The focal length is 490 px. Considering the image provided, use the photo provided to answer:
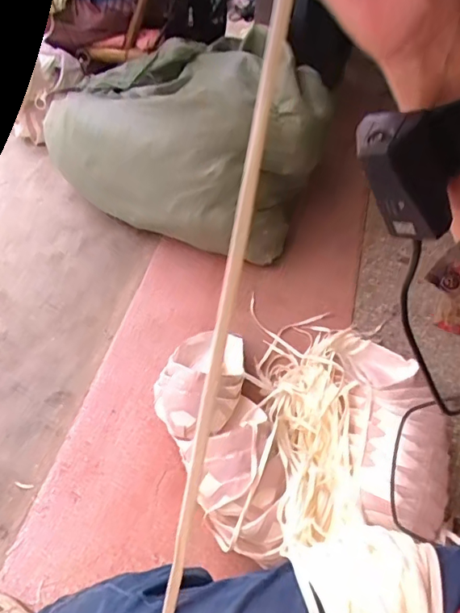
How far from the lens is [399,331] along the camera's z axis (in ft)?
3.61

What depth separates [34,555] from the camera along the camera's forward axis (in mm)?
818

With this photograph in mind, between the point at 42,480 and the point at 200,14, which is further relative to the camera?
the point at 200,14

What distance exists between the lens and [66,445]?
93.4 cm

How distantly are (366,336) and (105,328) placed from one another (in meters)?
0.59

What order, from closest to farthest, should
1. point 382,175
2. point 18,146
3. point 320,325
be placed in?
point 382,175, point 320,325, point 18,146

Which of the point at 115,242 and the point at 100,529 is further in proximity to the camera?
the point at 115,242

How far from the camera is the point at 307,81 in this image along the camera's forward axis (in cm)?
120.4

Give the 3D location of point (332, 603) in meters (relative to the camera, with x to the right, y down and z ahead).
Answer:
(0.080, 0.233, 0.385)

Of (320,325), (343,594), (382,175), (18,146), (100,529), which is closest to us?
(382,175)

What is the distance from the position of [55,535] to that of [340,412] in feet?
1.77

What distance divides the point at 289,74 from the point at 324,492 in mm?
800

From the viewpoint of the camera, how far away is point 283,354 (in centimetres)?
105.8

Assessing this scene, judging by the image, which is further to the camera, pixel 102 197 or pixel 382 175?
pixel 102 197

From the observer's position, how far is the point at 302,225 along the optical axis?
1187 mm

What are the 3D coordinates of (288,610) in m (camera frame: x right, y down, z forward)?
(0.046, 0.242, 0.391)

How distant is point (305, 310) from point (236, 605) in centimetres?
86.8

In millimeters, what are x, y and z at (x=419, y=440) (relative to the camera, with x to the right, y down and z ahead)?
(313, 222, 814)

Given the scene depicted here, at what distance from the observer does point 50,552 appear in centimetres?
82.2

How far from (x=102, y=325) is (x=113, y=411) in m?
0.23

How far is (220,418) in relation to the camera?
2.808 feet

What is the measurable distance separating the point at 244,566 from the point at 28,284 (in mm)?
838

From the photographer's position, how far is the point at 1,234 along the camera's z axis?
1.37 metres
